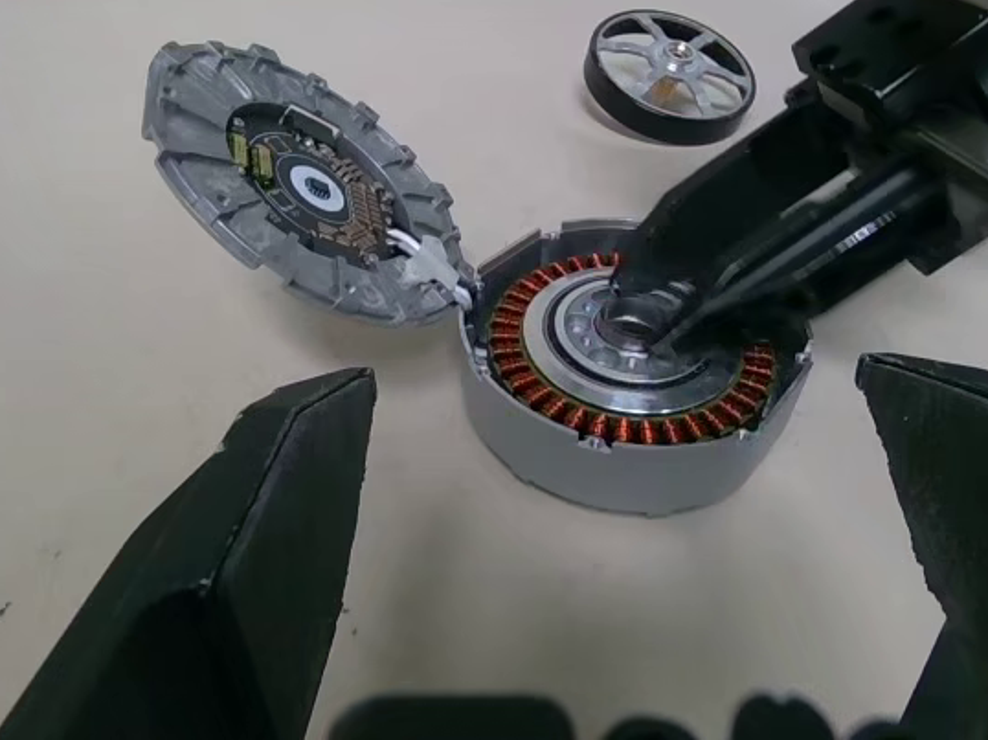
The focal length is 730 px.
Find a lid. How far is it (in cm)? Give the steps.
Position in the image: (287, 169)
Opposite edges: (148, 91), (469, 280)
Apparent span = √((469 − 148)² + (280 − 91)²) = 373 px
Physical span ≈ 8.3 cm
Depth = focal length × physical span ÷ apparent span = 730 × 8.3 ÷ 373 = 16.2 cm
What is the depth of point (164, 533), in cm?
6.3
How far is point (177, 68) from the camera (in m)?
0.159
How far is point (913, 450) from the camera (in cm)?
9.0
